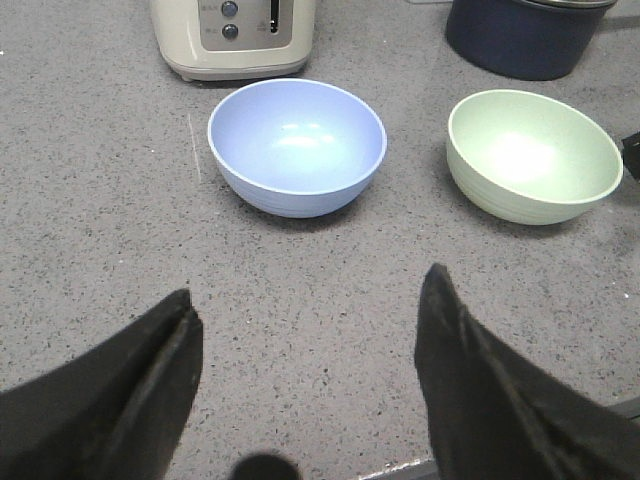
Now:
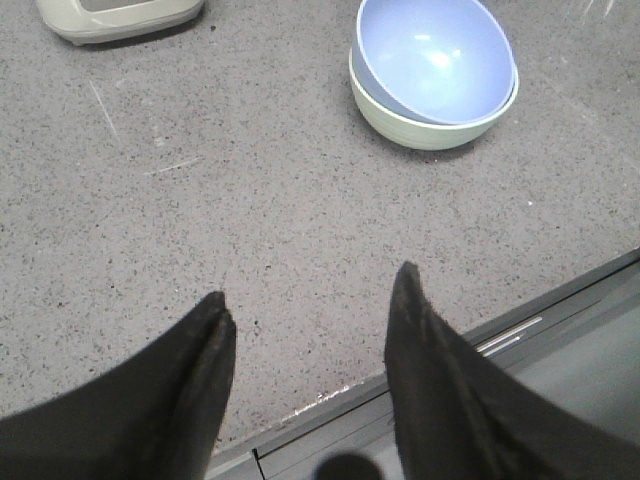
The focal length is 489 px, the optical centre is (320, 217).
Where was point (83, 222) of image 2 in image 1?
[167, 240]
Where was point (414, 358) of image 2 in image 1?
on the gripper
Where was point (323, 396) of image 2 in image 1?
[391, 466]
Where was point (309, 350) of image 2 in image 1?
[379, 411]
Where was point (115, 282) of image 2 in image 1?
hidden
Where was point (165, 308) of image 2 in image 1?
[235, 338]
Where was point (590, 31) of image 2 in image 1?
out of view
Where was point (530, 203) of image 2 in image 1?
[626, 296]
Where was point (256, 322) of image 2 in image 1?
[325, 370]
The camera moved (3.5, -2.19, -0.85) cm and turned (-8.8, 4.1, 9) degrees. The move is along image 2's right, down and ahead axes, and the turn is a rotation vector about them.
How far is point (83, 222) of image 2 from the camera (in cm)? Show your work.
Same point in image 1: (167, 240)
Lens distortion: small
With the camera's turn undone = (167, 240) rotated by (8.8, -4.1, -9) degrees = (127, 192)
Parallax in x = 127 − 83 = 44 px
Pixels from centre = 127 − 320 = -193 px
Depth = (focal length × move right − pixels from centre × move ahead) ÷ parallax = (489 × 3.5 − (-193) × (-0.85)) ÷ 44 = (1711.5 − 164.05) ÷ 44 = 1547.45 ÷ 44 = 35.2 cm
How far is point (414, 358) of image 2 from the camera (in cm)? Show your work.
Same point in image 1: it moves with the camera, so can't triangulate
Depth by eye ≈ 10.2 cm
